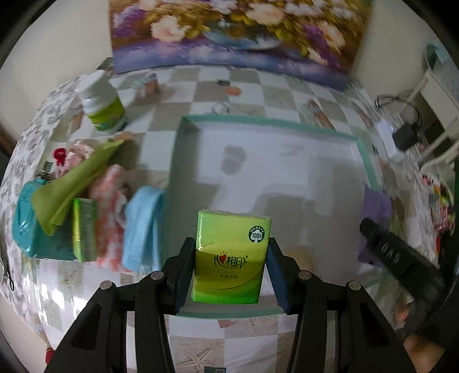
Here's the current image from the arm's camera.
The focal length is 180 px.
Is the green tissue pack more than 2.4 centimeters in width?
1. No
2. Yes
2. Yes
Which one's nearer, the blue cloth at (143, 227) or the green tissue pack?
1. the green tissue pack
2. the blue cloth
1. the green tissue pack
